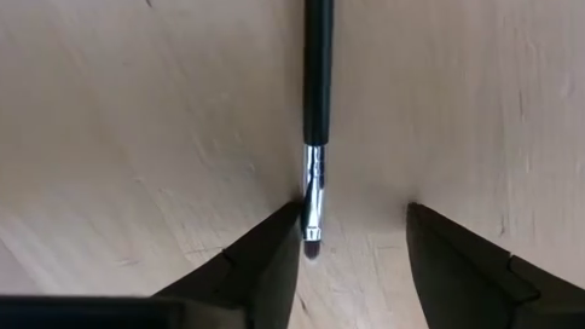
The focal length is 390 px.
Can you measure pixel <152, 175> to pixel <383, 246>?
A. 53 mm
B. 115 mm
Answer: A
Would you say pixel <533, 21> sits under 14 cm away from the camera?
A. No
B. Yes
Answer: B
